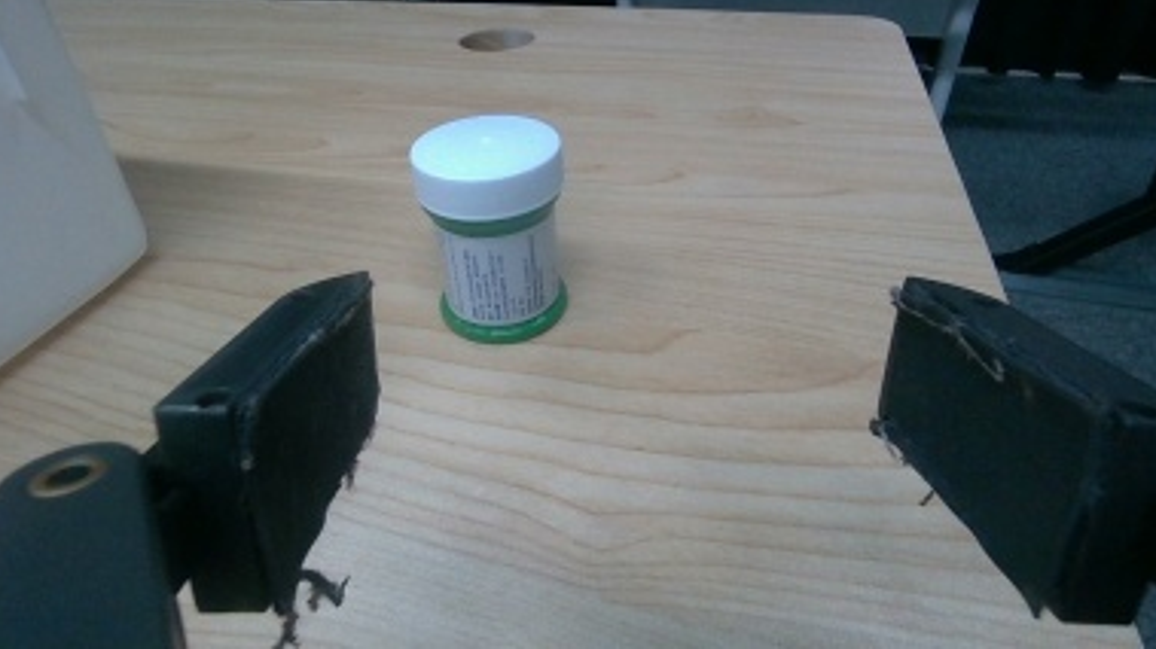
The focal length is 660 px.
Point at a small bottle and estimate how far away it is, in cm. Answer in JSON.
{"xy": [486, 156], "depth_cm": 16.7}
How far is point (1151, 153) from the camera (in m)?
1.47
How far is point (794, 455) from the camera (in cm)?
15.5
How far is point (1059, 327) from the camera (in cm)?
104.2
